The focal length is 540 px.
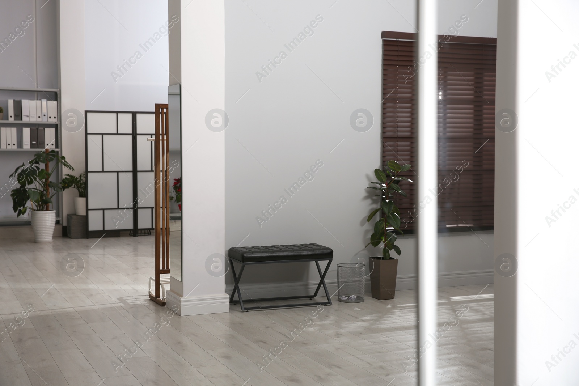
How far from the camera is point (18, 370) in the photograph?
108 inches

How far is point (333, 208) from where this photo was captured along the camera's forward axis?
15.0 feet

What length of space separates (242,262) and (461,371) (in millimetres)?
2925

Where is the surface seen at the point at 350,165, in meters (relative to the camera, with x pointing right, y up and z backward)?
(0.52, 0.23, -4.62)

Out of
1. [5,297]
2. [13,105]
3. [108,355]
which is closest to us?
[108,355]

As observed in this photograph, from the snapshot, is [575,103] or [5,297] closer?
[575,103]

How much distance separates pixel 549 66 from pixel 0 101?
27.7 ft

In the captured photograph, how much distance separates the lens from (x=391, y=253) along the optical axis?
187 inches

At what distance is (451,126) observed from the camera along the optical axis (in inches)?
43.5

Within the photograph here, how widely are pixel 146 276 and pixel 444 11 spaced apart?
15.3 feet

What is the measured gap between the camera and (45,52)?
8352mm

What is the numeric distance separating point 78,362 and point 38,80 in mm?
6634

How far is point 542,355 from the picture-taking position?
40.7 inches

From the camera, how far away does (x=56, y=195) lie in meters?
8.41

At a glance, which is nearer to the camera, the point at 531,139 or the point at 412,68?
the point at 531,139

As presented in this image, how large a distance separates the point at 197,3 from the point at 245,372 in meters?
2.59

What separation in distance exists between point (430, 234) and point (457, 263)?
8 cm

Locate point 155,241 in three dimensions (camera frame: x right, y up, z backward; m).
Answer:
(-1.05, -0.38, -4.23)

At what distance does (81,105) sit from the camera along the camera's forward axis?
823 centimetres

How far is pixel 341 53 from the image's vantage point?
4.55 meters

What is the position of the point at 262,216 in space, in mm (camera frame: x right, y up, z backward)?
(-222, -192, -4375)

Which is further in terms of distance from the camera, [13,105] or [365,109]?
[13,105]

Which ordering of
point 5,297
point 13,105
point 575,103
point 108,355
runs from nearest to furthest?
1. point 575,103
2. point 108,355
3. point 5,297
4. point 13,105
